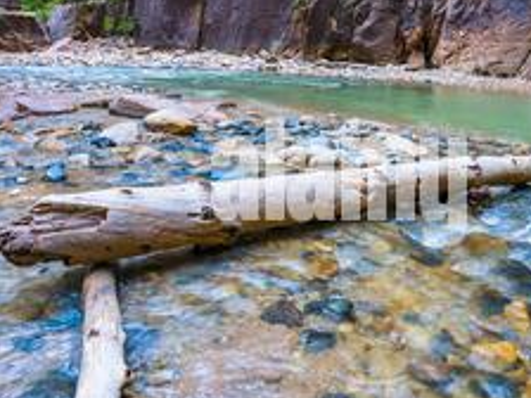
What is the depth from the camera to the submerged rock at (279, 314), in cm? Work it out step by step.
Opposite edges: (261, 312), (303, 320)
True size across the view ≈ 15.2 cm
Size in the image = √((303 - 261)² + (320 - 312)²) = 43 px
Focal length ≈ 500 px
Distance = focal length · true size / size in the image = 500 · 15.2 / 43 = 176.7 cm
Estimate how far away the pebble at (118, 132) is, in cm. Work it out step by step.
Opposite edges: (100, 136), (141, 124)
True size across the view ≈ 36.2 cm
Size in the image = √((141 - 100)² + (136 - 124)²) = 43 px
Distance = focal length · true size / size in the image = 500 · 36.2 / 43 = 420.9 cm
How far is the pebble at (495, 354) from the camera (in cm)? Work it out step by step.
Opposite edges: (469, 355), (522, 356)
True size across the view ≈ 16.7 cm
Size in the image = √((522 - 469)² + (356 - 355)²) = 53 px
Distance = focal length · true size / size in the image = 500 · 16.7 / 53 = 157.5 cm
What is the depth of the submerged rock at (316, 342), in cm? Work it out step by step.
Opposite edges: (301, 338), (336, 341)
True size across the view ≈ 11.7 cm
Size in the image = √((336 - 301)² + (341 - 338)²) = 35 px
Distance = focal length · true size / size in the image = 500 · 11.7 / 35 = 167.1 cm
